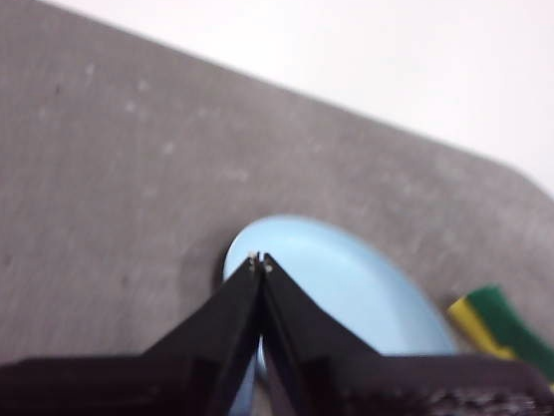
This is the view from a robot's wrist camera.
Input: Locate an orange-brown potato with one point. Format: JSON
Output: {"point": null}
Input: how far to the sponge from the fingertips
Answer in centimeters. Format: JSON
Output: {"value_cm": 38.5}
